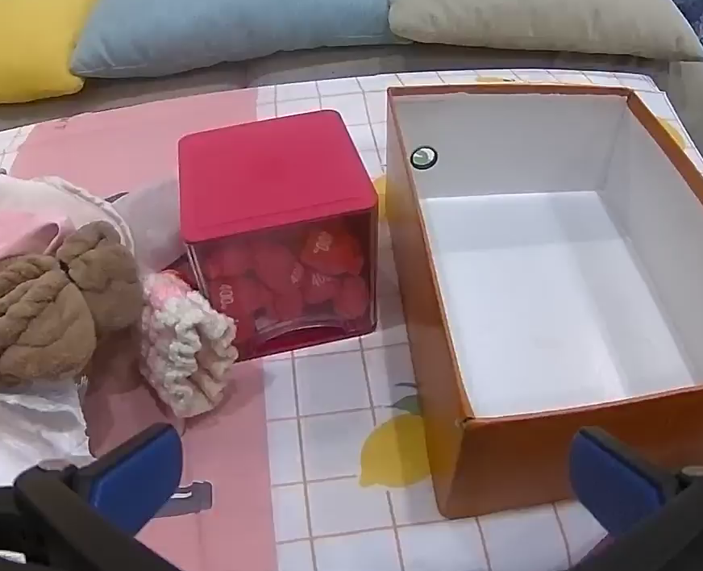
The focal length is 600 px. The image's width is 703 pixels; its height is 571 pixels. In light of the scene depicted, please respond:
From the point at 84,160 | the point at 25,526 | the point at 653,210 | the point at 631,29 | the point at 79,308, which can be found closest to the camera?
the point at 25,526

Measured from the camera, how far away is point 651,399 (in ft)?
0.848

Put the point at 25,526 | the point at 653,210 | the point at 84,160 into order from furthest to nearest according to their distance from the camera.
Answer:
the point at 84,160 → the point at 653,210 → the point at 25,526

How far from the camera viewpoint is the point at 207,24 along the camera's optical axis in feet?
2.208

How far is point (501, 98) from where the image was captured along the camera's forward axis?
451 mm

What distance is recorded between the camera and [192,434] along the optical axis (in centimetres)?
37.7

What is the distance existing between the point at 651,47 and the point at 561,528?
0.657m

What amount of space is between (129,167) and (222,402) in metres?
0.308

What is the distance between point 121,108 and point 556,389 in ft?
1.964

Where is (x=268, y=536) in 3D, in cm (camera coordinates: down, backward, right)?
(14.5, -32.8, -5.0)

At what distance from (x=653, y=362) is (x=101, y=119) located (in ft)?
2.053

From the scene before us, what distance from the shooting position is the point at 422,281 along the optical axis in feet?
1.093

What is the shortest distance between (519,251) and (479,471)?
24.1 cm

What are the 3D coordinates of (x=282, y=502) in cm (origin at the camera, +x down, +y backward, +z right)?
(12.9, -34.3, -4.2)

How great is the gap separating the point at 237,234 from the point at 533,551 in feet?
0.813

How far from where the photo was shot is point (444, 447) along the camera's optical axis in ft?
0.991

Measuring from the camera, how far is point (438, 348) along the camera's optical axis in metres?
0.303

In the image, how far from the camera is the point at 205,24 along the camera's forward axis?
26.49 inches

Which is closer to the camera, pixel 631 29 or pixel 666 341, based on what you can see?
pixel 666 341

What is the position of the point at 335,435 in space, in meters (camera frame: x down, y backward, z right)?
(0.094, -0.375, -0.010)

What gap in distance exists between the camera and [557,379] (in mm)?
398

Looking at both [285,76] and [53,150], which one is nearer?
[53,150]

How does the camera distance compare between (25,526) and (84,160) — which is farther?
(84,160)
